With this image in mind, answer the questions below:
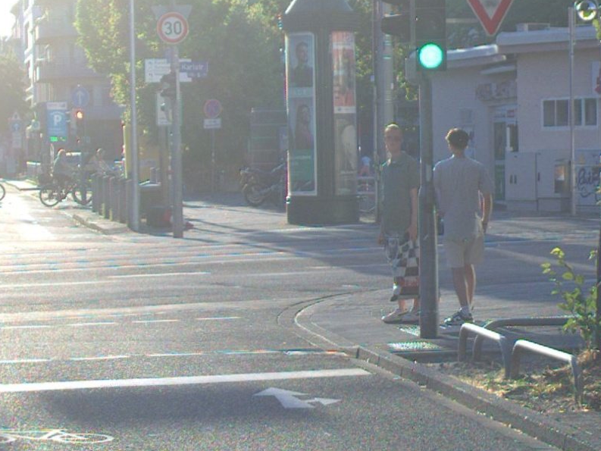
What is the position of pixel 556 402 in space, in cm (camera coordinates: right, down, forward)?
(161, 110, 1625)

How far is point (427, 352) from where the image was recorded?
2029 centimetres

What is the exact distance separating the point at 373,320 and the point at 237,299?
358cm

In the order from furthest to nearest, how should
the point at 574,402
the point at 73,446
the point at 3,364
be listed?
the point at 3,364, the point at 574,402, the point at 73,446

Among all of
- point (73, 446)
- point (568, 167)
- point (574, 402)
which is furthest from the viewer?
point (568, 167)

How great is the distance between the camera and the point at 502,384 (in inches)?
693

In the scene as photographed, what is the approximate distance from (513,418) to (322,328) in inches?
336

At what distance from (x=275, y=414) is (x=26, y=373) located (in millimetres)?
3550

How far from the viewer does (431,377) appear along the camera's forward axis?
1875 centimetres

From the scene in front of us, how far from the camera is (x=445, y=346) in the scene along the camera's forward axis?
20.9 meters

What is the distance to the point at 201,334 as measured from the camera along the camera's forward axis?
76.7ft

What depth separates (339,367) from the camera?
19769 millimetres

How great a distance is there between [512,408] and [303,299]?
12399 mm

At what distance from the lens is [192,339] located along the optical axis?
74.2 ft

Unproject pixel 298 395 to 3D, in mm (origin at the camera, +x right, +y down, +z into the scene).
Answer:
(-8, 1130, 17405)

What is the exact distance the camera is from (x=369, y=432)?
1506 centimetres

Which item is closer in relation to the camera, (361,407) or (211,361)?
(361,407)

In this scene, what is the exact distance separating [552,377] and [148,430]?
369 cm

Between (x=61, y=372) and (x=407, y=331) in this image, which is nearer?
(x=61, y=372)

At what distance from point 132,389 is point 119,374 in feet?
4.50

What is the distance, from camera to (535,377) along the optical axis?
58.0 feet

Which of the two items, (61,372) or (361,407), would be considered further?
(61,372)

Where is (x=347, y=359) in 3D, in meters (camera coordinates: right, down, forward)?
(0.38, 1.08, 21.01)
